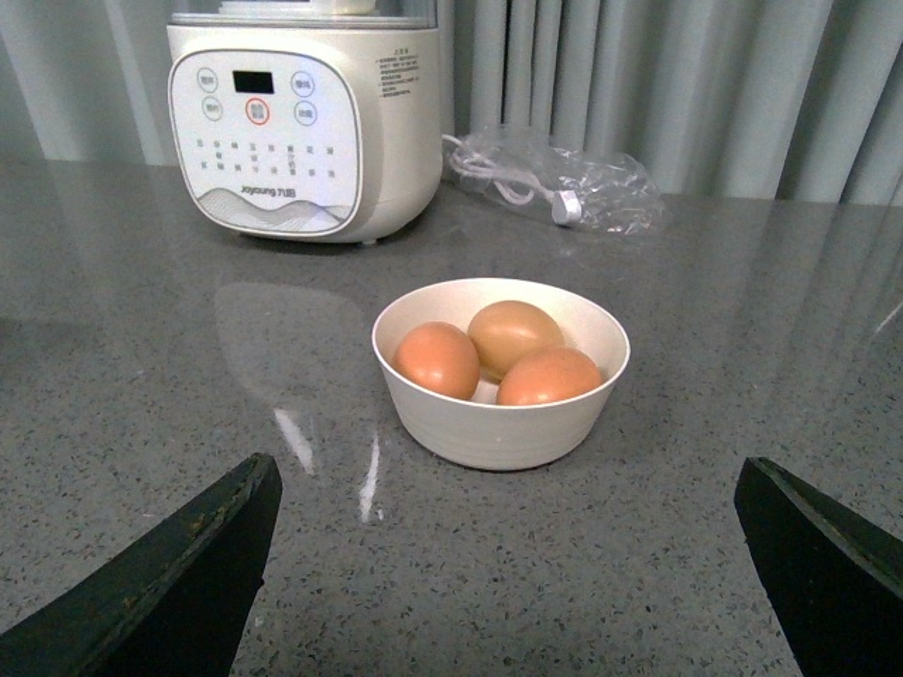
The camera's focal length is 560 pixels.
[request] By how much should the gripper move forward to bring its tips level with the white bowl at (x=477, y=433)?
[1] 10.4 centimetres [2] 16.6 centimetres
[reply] 1
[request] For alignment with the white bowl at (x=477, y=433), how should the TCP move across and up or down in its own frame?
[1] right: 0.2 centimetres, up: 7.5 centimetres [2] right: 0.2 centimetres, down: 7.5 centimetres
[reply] 2
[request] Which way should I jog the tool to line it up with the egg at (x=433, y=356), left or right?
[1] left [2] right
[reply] 1
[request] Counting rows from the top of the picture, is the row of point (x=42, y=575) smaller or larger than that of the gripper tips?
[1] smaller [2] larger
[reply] 2
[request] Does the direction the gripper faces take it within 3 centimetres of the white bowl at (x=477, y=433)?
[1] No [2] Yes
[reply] 1
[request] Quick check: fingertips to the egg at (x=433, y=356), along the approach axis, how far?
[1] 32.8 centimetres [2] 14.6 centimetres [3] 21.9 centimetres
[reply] 2
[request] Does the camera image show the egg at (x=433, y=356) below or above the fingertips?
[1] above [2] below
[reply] 1
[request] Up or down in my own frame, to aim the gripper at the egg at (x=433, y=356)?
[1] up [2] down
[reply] 2
